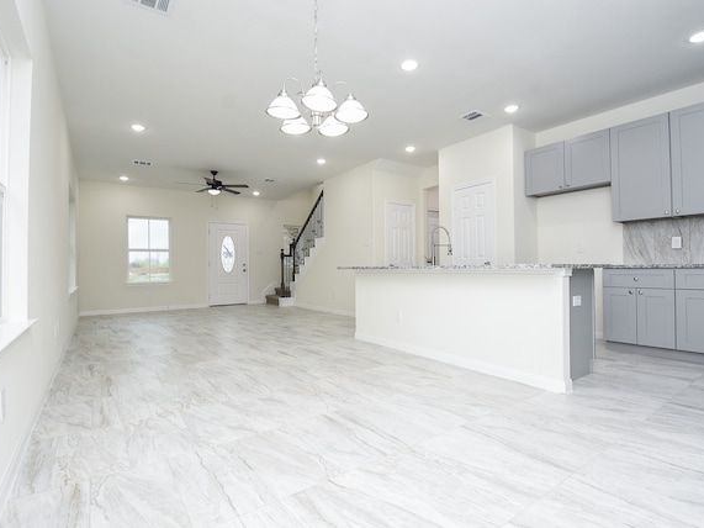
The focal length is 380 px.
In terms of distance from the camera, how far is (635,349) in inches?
166

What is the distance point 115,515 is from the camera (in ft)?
5.05

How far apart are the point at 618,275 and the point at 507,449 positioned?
325cm

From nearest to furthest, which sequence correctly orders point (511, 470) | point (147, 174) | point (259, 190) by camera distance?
point (511, 470) < point (147, 174) < point (259, 190)

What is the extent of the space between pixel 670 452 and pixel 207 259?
9378 millimetres

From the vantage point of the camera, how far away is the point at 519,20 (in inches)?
121

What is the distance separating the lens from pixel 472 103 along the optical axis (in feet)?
15.1

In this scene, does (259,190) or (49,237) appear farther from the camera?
(259,190)

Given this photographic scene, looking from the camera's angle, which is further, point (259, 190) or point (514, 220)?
point (259, 190)

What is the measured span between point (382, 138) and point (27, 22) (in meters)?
4.36

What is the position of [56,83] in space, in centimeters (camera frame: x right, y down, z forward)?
(-288, -176, 374)

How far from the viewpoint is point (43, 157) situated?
296 cm

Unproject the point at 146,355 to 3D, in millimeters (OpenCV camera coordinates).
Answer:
(-2348, 1049, 4368)

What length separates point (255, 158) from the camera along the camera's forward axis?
682 centimetres

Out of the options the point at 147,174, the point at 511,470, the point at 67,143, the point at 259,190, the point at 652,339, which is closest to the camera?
the point at 511,470

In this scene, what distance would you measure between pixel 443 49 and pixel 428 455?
335cm

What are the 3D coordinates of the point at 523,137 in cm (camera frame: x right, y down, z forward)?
(247, -182, 545)

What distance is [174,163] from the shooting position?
23.1 ft

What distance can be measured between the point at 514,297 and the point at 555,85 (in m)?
2.54

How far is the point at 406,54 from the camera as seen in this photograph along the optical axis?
3.54 metres

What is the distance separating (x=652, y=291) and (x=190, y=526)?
465cm

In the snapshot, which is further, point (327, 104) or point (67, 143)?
point (67, 143)

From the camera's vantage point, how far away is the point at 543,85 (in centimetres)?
416
